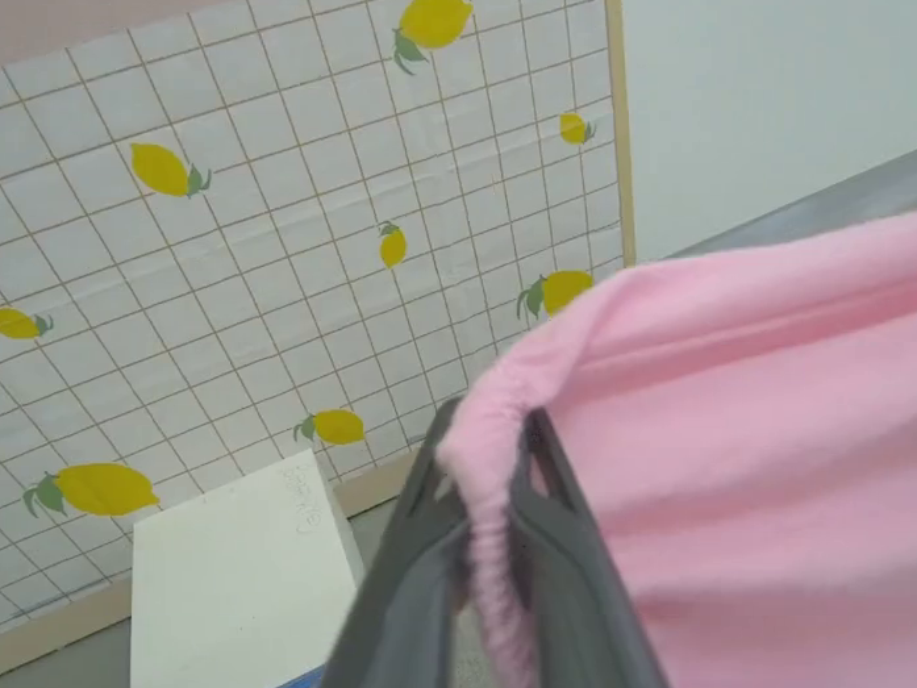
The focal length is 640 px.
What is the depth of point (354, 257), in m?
0.685
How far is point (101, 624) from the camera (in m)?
0.805
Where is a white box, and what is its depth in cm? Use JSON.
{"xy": [232, 592], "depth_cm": 64.9}
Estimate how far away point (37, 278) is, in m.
0.575
